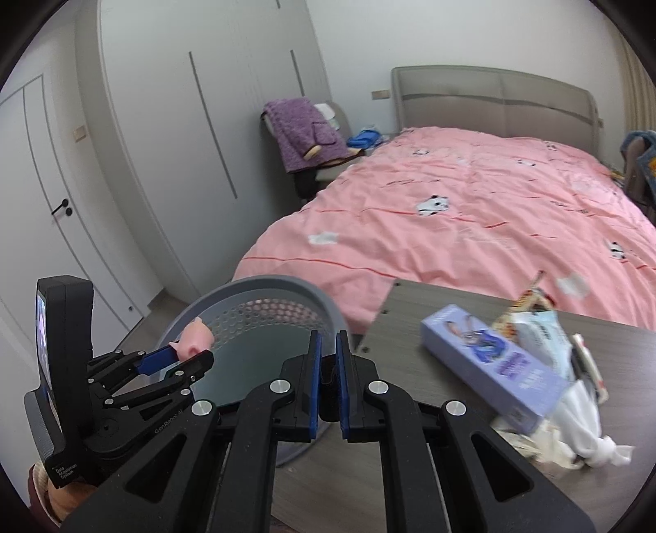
> camera to the basket located at 263,287 distance pls
(Unit: inches) Number only.
14.0
> does the purple box located at 492,365 exceed 4 inches in distance from the camera
Yes
> Depth of the pig located at 195,338 from the viewer? (Unit: inches) Number only.
7.7
> Compute the norm of the vector from point 368,69 to the purple box located at 492,365. (Unit: inches) Number only.
99.0
> Which is at less depth: the wooden table located at 342,481 or the purple blanket located at 304,135?
wooden table
